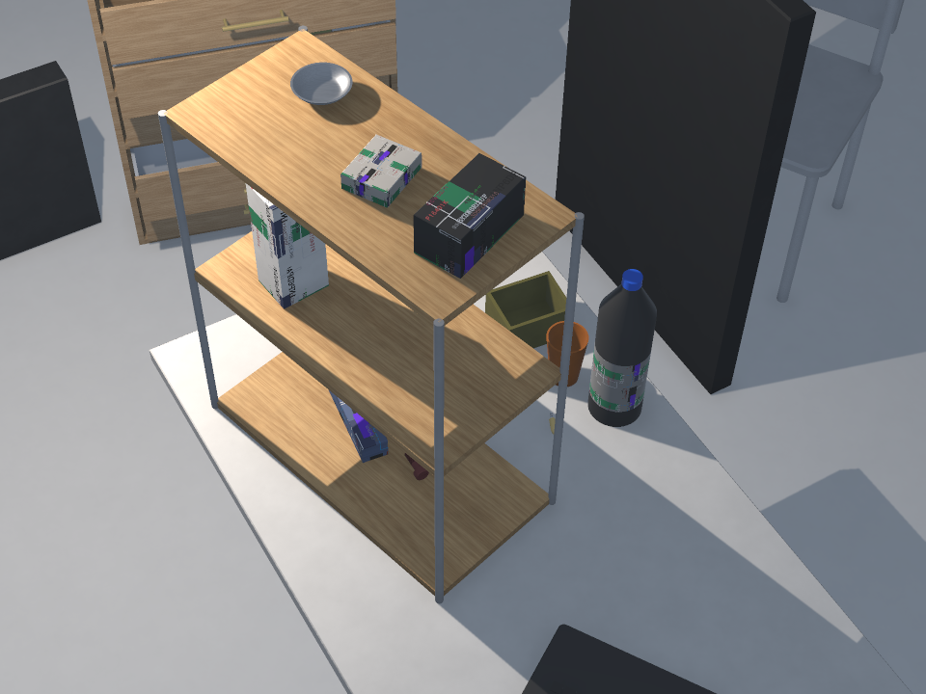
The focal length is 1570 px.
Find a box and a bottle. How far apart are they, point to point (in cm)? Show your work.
Box: at (285, 253), depth: about 217.3 cm
Bottle: at (622, 353), depth: about 238.4 cm
Gap in the image plane: about 50.6 cm
Depth gap = 238.4 - 217.3 = 21.1 cm
Straight-line distance = sqrt(gap in the image plane^2 + depth gap^2) = sqrt(50.6^2 + 21.1^2) = 54.8 cm
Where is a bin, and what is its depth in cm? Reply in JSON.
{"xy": [528, 306], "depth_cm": 268.4}
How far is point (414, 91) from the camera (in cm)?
443.3
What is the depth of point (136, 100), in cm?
355.8
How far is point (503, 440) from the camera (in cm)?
250.8
